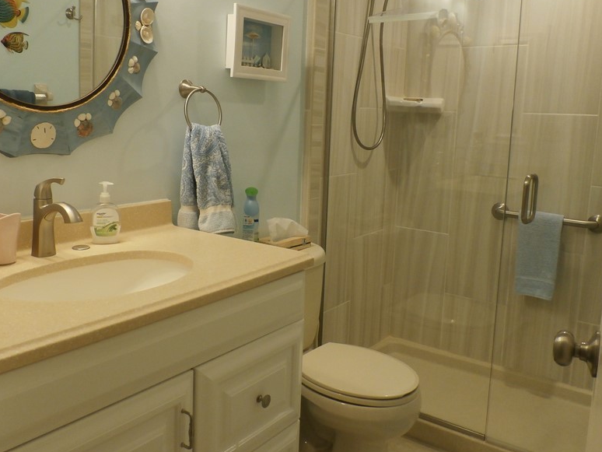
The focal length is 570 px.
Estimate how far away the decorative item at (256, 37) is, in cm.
195.6
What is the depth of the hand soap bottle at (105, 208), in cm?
148.9
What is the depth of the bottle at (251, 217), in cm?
192.0
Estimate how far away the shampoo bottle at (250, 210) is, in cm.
192.0
